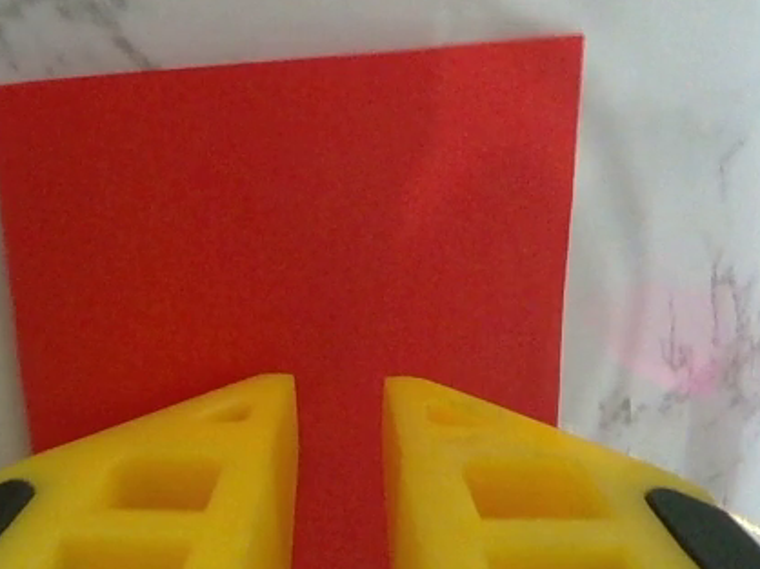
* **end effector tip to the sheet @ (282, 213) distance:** 29 mm
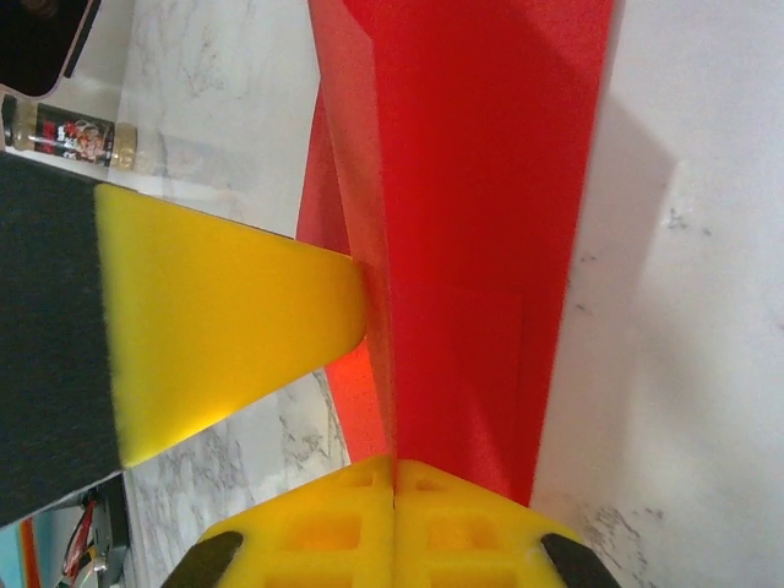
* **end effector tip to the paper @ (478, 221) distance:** 54 mm
